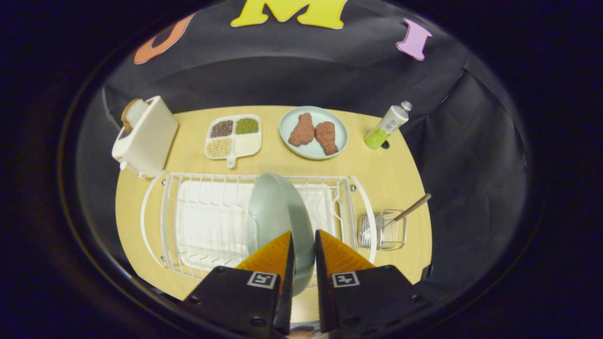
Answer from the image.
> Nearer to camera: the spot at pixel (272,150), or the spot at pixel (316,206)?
The spot at pixel (316,206), I think.
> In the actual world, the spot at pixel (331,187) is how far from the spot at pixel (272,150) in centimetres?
I'd say 19.3 cm.
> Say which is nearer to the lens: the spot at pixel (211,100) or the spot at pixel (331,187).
the spot at pixel (331,187)
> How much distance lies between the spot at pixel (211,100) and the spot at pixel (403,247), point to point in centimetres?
About 90.8 cm, straight-line.
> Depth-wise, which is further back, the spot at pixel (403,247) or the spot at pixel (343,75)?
The more distant is the spot at pixel (343,75).
